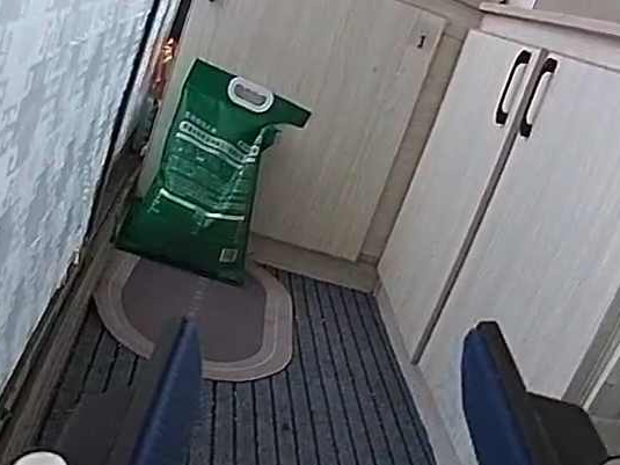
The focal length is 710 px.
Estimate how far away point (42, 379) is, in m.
0.805
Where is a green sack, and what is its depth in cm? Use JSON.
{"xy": [194, 217], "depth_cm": 141.4}
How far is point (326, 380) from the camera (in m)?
1.221
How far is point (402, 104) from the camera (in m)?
1.559
